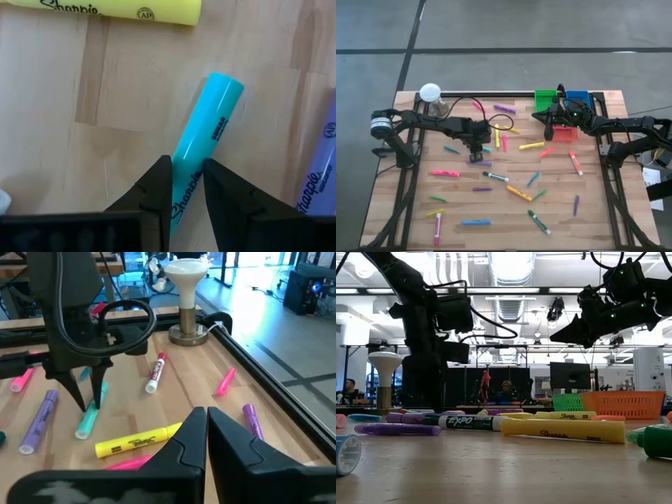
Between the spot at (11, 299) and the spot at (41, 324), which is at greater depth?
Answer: the spot at (11, 299)
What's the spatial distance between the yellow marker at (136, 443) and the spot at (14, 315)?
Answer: 1.55 m
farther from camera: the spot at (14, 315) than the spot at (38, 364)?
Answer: yes
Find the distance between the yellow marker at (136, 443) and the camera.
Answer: 0.32 m
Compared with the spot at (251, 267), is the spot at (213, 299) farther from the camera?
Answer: no
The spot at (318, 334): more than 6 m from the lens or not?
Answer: no
